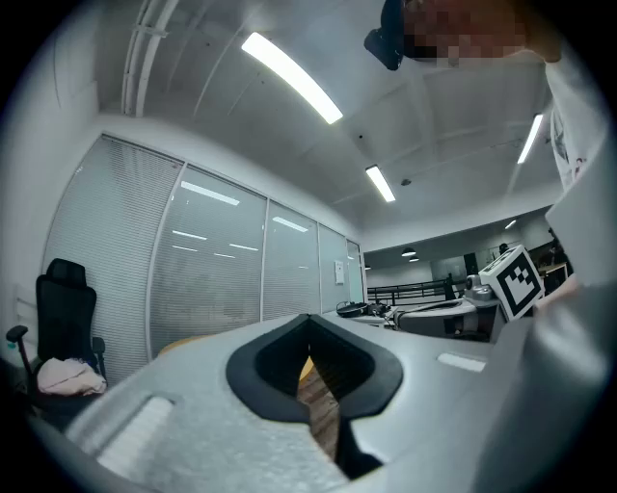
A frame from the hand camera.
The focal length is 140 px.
Point (x=249, y=194) is less than 4 m from camera, true? Answer yes or no.
Answer: yes
Given point (x=362, y=253) and point (x=417, y=152), return the one farther from the camera.
Answer: point (x=362, y=253)
Along the viewing direction, how far away is point (x=322, y=272)? Measure in metres.
Answer: ~2.49 m
For this image, is point (x=293, y=217) less than 1 m away from the camera? Answer yes or no.
Answer: no
Pick the nearer of point (x=364, y=217) and point (x=295, y=196).
Answer: point (x=295, y=196)
need distance point (x=295, y=196) to point (x=417, y=152)
Measure in metres.
Answer: ~2.89 m
